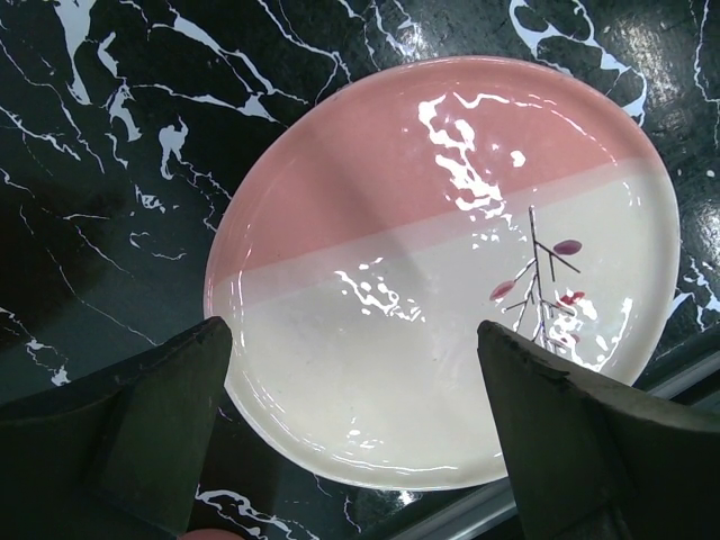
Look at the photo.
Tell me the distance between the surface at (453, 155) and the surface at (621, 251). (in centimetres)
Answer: It comes to 9.5 centimetres.
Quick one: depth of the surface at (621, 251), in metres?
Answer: 0.200 metres, roughly.
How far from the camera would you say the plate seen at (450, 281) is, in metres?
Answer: Estimated at 0.193 metres.
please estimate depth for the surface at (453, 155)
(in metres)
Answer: Looks like 0.172 metres.
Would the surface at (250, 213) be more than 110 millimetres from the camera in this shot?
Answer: yes
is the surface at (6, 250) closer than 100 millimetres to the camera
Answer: no
